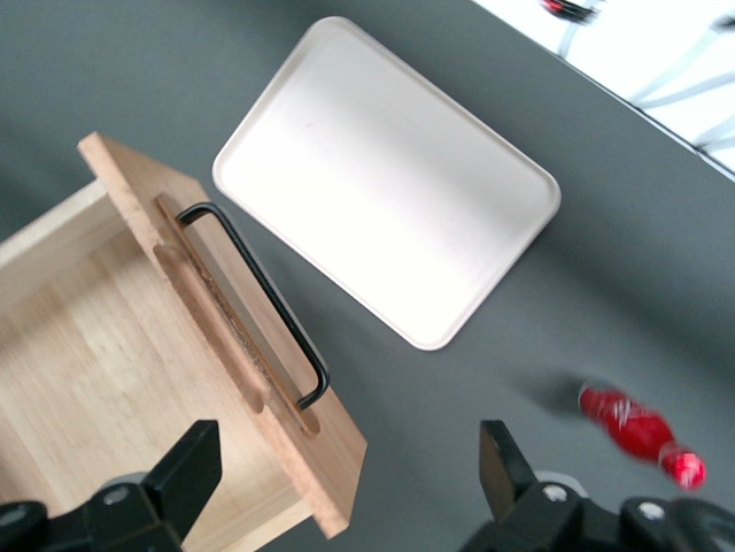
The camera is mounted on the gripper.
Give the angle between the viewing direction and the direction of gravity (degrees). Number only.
5
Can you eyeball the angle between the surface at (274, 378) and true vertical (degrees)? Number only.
2
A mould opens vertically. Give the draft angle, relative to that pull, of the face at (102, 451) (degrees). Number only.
88
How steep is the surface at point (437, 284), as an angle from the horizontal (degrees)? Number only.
0
